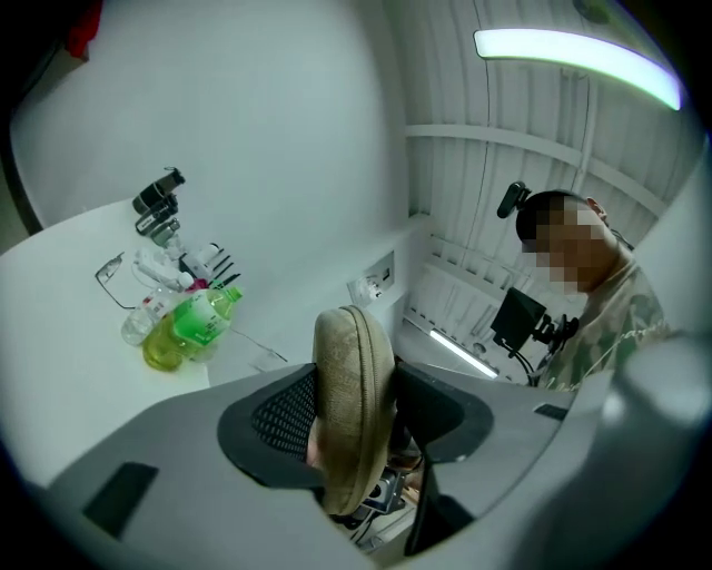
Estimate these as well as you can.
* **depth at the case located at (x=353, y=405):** 77 millimetres
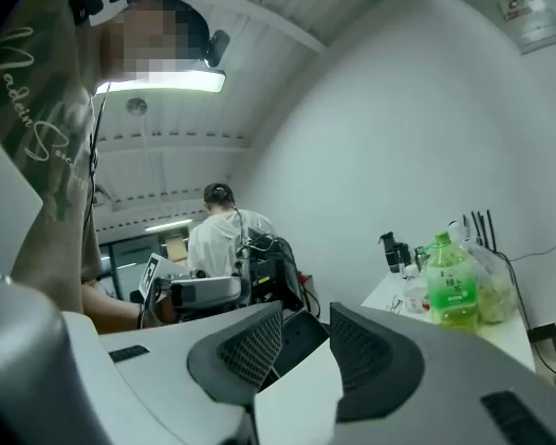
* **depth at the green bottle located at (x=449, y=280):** 187 millimetres
